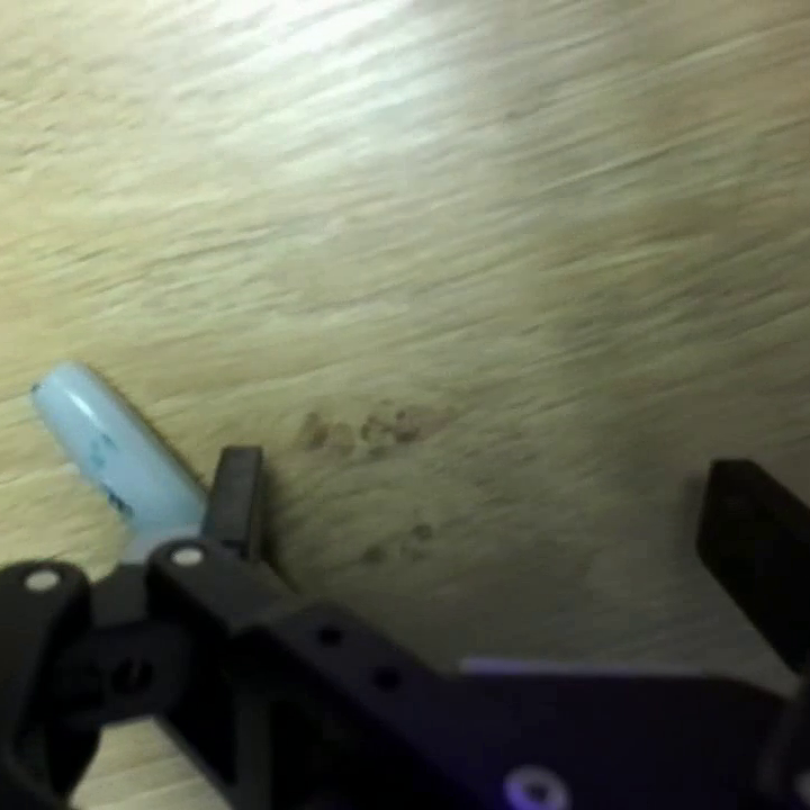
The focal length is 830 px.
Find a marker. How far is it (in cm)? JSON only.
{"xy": [109, 444], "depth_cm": 16.7}
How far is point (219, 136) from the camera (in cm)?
16.1
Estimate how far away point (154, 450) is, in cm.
17.0
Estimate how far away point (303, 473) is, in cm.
17.8
